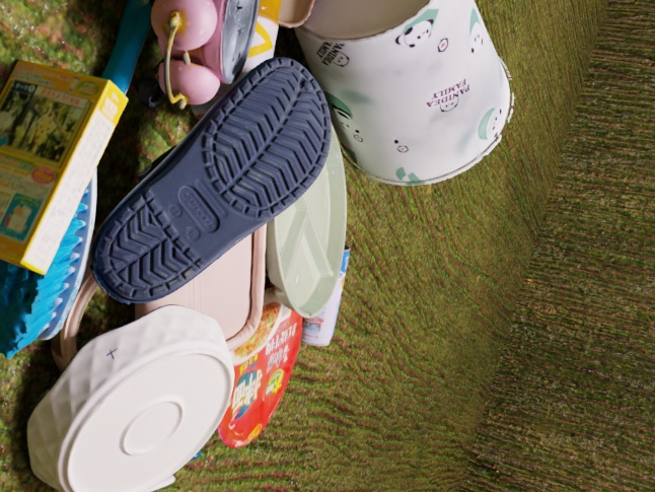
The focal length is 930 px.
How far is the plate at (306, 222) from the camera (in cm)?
101.2
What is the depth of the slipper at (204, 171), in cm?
78.9
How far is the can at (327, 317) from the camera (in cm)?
124.5
